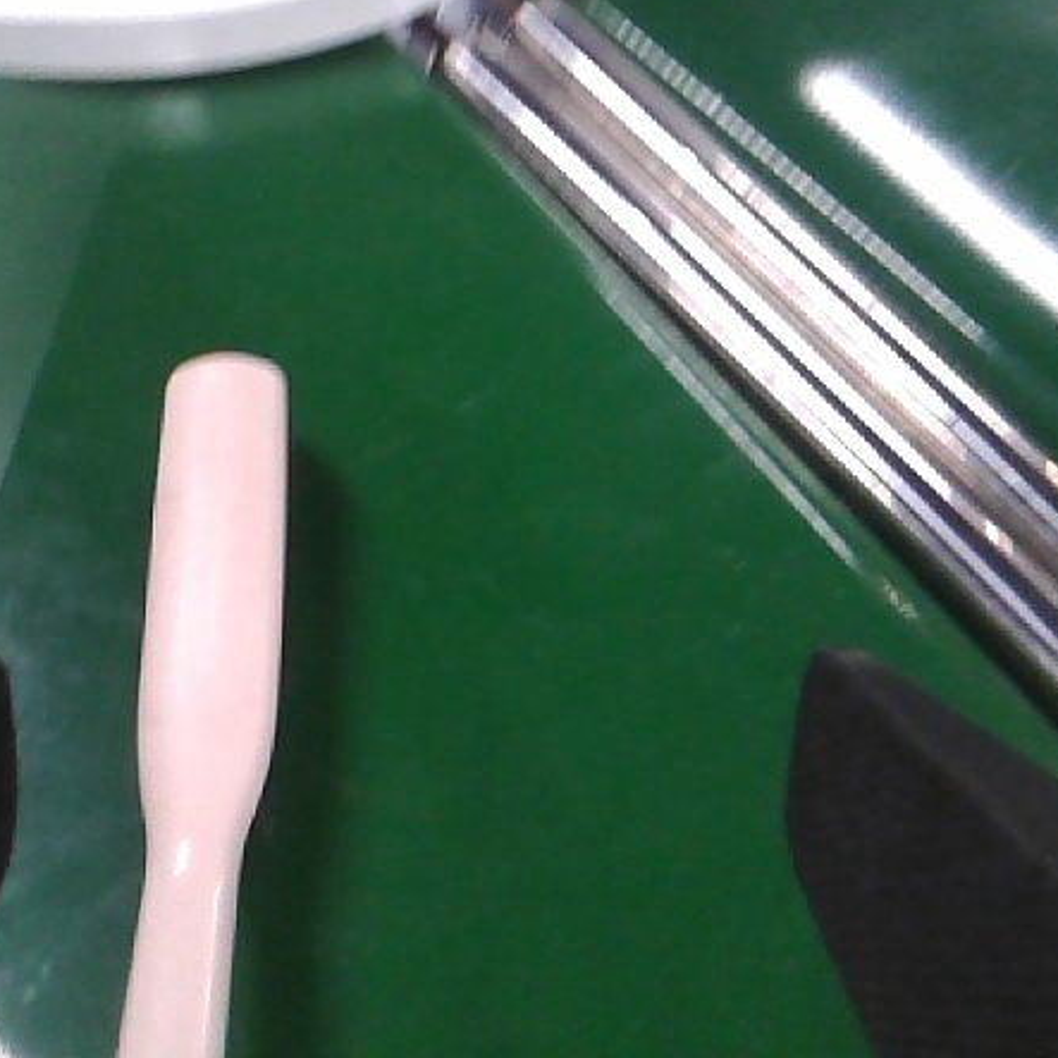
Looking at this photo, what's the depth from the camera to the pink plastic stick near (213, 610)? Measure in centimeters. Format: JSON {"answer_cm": 33.1}
